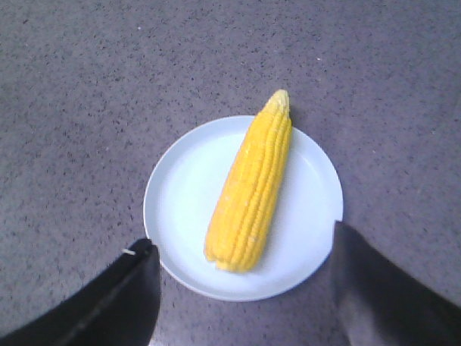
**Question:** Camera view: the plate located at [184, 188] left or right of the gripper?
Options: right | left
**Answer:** left

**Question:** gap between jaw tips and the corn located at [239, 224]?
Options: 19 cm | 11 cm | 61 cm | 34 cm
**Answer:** 19 cm

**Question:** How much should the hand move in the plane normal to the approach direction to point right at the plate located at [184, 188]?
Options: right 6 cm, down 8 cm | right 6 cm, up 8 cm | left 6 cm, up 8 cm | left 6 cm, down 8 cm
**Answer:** left 6 cm, down 8 cm

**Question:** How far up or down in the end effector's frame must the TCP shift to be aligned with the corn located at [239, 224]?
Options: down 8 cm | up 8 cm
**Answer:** down 8 cm

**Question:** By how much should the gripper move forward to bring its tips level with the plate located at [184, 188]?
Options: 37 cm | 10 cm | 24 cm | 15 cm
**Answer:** 24 cm

